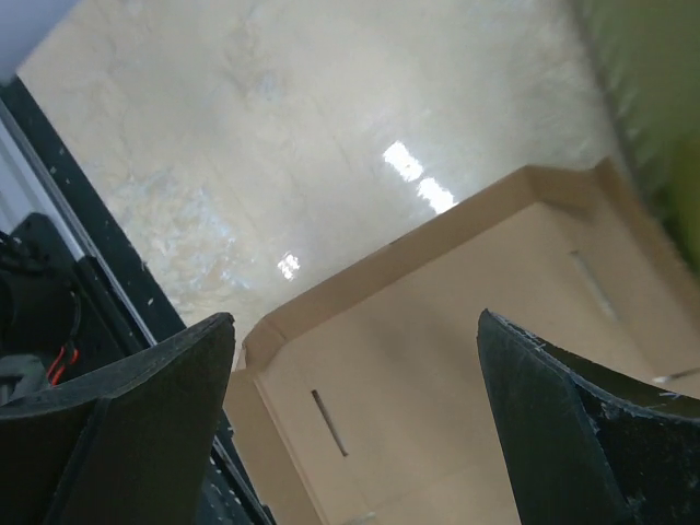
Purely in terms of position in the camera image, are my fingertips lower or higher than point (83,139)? lower
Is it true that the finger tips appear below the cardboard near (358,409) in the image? no
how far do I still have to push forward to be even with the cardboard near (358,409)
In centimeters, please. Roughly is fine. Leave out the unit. 4
